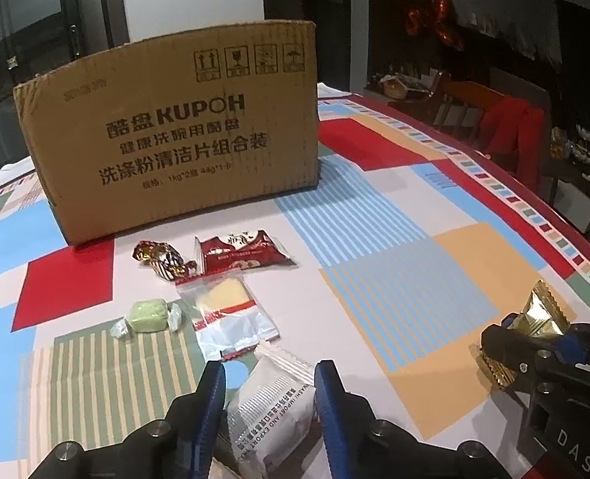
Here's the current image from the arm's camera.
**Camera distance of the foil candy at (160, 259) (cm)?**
Around 19.2 cm

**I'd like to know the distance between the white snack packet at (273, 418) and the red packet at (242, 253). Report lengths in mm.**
Around 119 mm

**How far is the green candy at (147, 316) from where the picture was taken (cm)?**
Around 16.4 cm

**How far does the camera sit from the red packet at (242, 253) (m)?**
Around 0.198 m

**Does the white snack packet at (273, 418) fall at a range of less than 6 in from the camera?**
Yep

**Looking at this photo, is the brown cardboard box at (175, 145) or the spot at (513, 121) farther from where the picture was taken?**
The spot at (513, 121)

